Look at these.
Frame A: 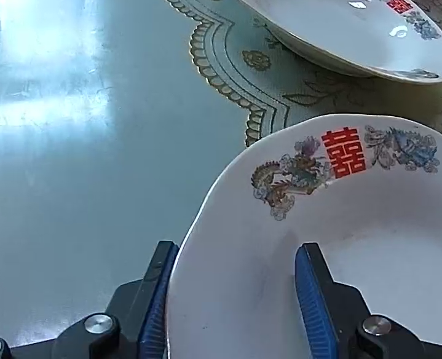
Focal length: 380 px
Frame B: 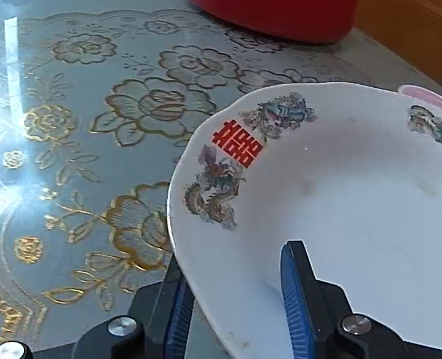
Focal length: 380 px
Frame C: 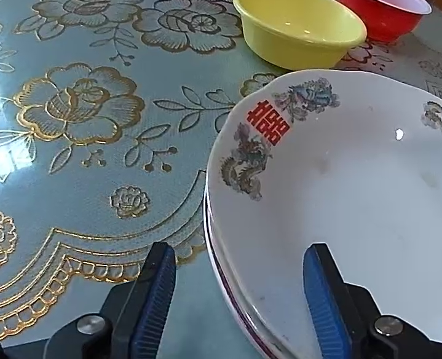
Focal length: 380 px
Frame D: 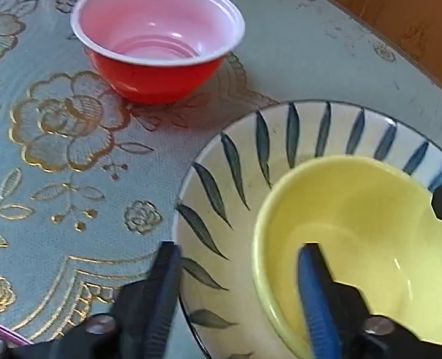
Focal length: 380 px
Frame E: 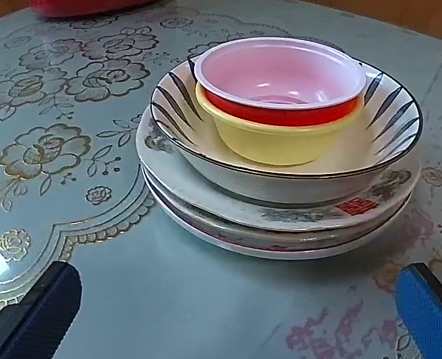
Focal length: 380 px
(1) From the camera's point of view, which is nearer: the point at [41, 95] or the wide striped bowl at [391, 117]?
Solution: Of the two, the point at [41, 95] and the wide striped bowl at [391, 117], the one nearest the camera is the wide striped bowl at [391, 117].
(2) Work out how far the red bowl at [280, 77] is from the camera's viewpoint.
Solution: Along the camera's viewing axis, the red bowl at [280, 77] is 293 mm out.
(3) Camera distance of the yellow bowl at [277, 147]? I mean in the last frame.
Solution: The camera is separated from the yellow bowl at [277, 147] by 235 mm.
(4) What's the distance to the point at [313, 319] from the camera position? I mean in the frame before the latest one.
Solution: The point at [313, 319] appears at a camera distance of 91 mm.
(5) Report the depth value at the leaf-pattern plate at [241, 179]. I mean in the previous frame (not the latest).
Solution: The range from the camera to the leaf-pattern plate at [241, 179] is 193 mm.
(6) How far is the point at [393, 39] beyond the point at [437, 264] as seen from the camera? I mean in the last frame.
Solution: With the point at [437, 264] set to zero depth, the point at [393, 39] sits at 331 mm.
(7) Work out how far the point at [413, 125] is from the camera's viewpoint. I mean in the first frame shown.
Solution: Looking through the camera, the point at [413, 125] is about 165 mm away.
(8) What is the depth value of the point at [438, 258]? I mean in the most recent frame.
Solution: The image puts the point at [438, 258] at a depth of 231 mm.
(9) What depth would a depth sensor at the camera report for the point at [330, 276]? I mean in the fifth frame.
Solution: The distance from the camera to the point at [330, 276] is 228 mm.
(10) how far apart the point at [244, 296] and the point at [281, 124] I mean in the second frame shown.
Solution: Going straight from the point at [244, 296] to the point at [281, 124] covers 88 mm.
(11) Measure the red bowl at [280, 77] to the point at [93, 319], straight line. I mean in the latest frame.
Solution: The Euclidean distance from the red bowl at [280, 77] to the point at [93, 319] measures 223 mm.
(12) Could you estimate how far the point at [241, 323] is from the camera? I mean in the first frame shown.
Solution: Seen from the camera, the point at [241, 323] lies at a depth of 115 mm.
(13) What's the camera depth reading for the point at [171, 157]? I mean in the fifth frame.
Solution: The range from the camera to the point at [171, 157] is 237 mm.
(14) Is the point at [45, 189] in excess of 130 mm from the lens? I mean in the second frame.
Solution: yes
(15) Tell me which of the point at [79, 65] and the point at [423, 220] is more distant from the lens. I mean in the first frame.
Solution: Out of the point at [79, 65] and the point at [423, 220], the one further from the camera is the point at [79, 65].
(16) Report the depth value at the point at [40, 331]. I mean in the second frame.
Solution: From the lens, the point at [40, 331] is about 193 mm away.
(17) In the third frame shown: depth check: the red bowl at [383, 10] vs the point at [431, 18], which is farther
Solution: Out of the red bowl at [383, 10] and the point at [431, 18], the one further from the camera is the point at [431, 18].
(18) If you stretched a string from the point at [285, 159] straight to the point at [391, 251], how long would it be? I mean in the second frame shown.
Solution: Measured in 3D, the distance from the point at [285, 159] to the point at [391, 251] is 65 mm.
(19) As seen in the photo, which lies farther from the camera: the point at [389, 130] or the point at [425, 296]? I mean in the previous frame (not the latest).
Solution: Given the point at [389, 130] and the point at [425, 296], the farther one from the lens is the point at [389, 130].
